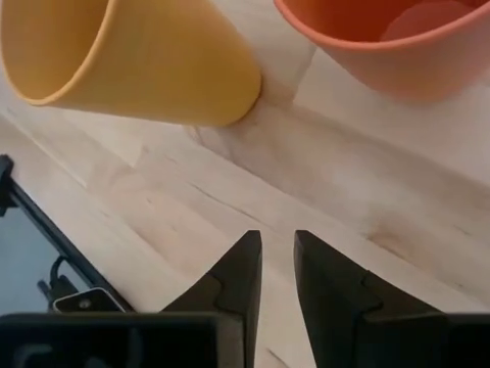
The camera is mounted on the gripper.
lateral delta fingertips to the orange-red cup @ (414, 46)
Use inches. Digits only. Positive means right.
+1.2
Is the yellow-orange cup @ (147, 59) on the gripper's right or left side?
left
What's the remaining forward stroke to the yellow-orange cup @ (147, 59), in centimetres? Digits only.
4.3
